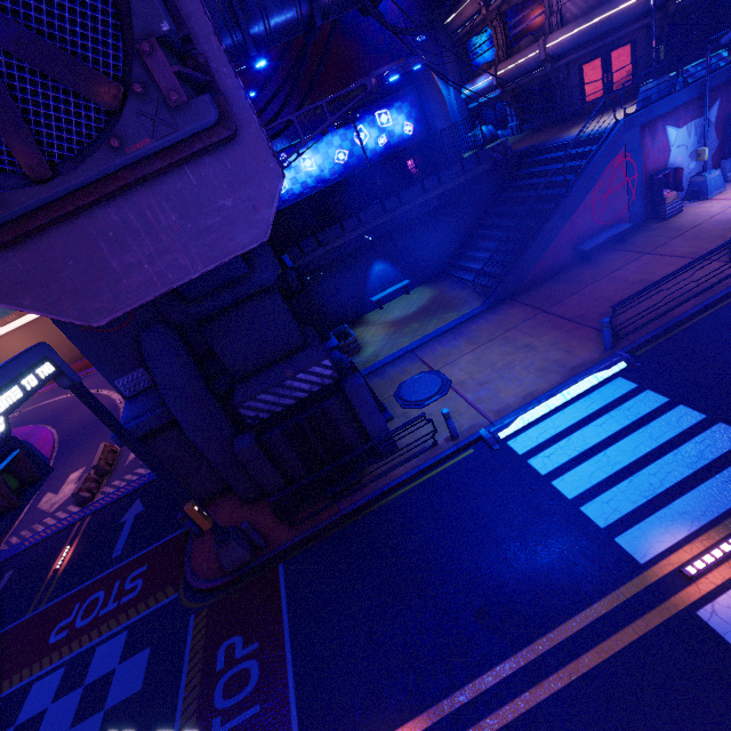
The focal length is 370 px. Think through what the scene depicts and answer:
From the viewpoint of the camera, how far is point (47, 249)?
211 inches

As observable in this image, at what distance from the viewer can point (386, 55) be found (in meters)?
23.2

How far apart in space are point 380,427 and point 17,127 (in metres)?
9.21

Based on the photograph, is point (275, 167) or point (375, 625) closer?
point (275, 167)

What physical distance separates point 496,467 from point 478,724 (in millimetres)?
5096

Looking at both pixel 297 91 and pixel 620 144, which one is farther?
pixel 297 91

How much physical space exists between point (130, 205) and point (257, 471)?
7153 mm

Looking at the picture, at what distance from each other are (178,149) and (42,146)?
163 cm

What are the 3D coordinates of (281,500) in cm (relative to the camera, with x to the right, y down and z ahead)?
(-229, 369, 997)

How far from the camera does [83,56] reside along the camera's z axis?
4387mm

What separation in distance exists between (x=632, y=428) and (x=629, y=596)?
405 cm

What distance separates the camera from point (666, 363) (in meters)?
10.1

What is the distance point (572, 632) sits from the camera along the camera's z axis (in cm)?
622

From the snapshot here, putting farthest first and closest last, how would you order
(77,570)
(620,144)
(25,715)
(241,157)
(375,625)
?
(620,144)
(77,570)
(25,715)
(375,625)
(241,157)

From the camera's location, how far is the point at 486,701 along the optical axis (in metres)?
5.95

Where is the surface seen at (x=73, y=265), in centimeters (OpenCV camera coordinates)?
(-442, -151, 554)

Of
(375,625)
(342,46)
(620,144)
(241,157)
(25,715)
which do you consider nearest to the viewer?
(241,157)

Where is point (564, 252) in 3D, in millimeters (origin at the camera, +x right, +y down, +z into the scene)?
(8929, -5040, 16375)

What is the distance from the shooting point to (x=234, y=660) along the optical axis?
26.8 feet

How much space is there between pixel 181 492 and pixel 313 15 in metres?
11.0

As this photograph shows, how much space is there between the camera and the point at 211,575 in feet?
33.5

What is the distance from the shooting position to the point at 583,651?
597cm

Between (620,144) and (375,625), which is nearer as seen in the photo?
(375,625)
